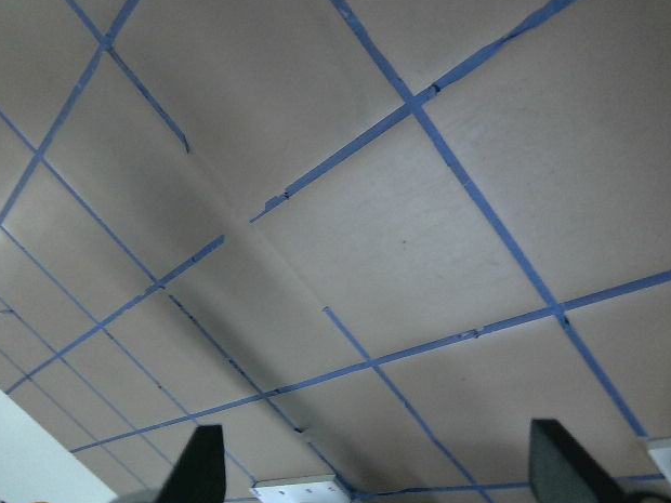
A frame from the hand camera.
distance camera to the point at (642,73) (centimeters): 35.1
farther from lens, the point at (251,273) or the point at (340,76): point at (251,273)
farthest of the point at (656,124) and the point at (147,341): point at (147,341)
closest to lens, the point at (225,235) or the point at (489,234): point at (489,234)
